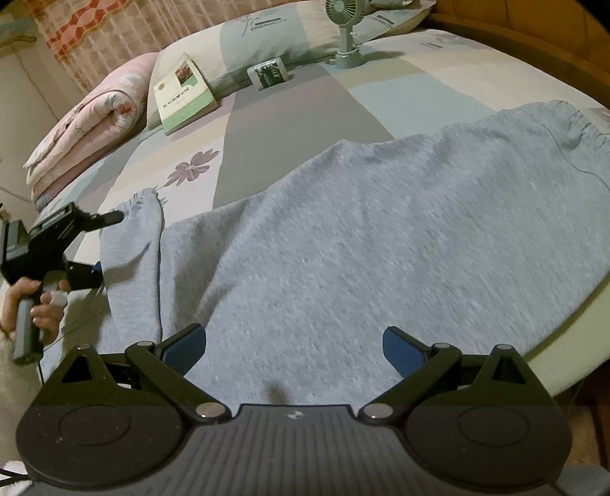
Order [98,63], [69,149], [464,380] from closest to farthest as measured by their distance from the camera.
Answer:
1. [464,380]
2. [69,149]
3. [98,63]

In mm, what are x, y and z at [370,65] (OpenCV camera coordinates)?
(164, -447, 514)

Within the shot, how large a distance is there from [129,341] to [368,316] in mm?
237

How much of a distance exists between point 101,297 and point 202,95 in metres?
0.59

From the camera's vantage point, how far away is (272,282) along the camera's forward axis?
0.24m

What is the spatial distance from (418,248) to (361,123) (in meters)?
0.24

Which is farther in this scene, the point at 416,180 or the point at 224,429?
the point at 416,180

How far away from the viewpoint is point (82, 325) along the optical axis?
0.995 ft

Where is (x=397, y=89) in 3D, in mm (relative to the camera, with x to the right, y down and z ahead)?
(171, -299, 400)

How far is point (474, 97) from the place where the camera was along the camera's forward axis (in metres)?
0.33

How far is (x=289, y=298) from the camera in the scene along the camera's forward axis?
0.22m

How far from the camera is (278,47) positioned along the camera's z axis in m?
0.60

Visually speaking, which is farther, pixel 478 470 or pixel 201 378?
pixel 201 378

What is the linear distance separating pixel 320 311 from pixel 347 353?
0.04 meters

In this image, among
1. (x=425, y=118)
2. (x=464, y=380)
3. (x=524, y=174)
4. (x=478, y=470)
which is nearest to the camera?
(x=478, y=470)

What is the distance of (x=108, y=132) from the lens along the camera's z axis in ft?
2.72

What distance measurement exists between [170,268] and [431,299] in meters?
0.25

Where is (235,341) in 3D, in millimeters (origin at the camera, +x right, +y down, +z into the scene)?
(-48, 61, 215)

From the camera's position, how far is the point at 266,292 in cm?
23.4

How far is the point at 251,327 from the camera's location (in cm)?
21.9

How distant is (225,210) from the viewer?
11.94 inches

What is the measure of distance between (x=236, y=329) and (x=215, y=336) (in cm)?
2.1
